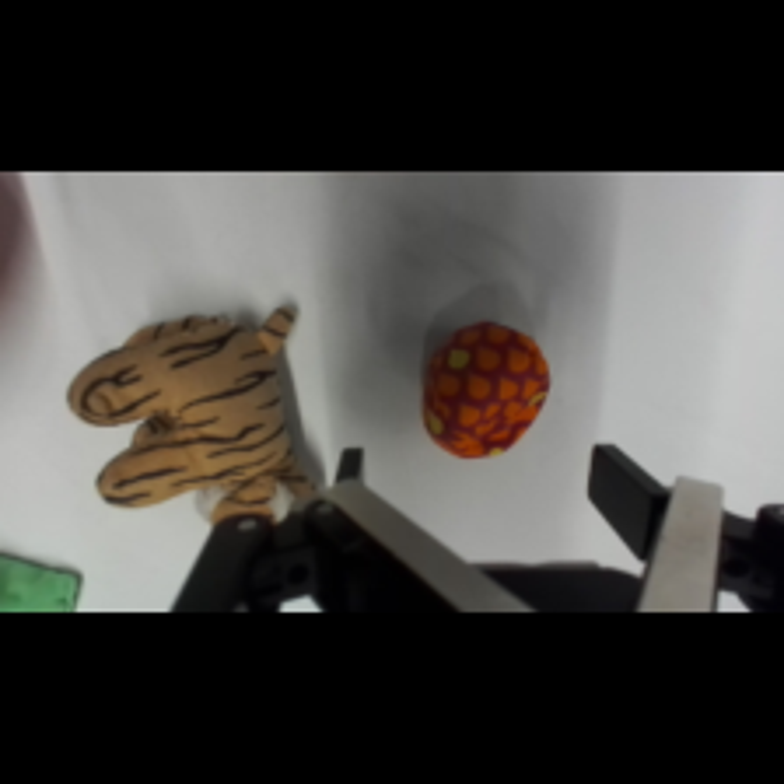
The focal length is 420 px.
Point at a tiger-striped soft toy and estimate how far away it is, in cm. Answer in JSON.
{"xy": [204, 393], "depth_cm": 18.2}
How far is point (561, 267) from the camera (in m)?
0.224
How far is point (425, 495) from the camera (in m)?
0.260
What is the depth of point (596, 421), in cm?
24.9
